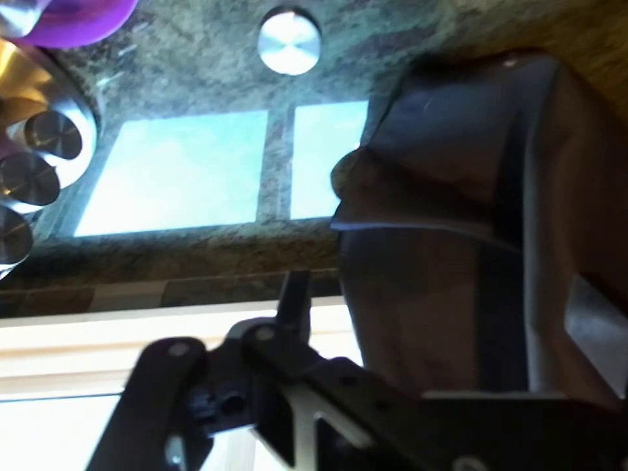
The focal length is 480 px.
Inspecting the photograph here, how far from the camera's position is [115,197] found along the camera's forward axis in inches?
23.02

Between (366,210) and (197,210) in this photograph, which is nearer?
(366,210)

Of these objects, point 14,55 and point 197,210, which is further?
point 197,210

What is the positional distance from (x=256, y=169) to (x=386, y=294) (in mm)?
201

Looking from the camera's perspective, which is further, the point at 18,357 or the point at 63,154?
the point at 18,357

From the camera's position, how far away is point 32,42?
0.42 metres

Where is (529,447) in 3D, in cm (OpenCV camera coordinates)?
(3.8, 3.7, 8.1)

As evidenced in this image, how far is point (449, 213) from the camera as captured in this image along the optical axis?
46.7 cm

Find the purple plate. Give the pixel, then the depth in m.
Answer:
[82,23], 0.409 m

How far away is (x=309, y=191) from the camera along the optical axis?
0.56 meters

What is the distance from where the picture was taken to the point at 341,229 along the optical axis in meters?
0.52

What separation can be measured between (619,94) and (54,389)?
2.618ft

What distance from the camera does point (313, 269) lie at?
677 millimetres

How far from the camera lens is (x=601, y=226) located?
37.6 centimetres

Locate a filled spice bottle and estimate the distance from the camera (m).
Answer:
(289,43), 0.334 m

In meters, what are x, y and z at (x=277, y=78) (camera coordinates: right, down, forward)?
(-0.033, -0.147, 0.454)

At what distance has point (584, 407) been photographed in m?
0.09

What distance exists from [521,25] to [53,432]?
0.76 m

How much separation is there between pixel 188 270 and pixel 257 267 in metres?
0.10
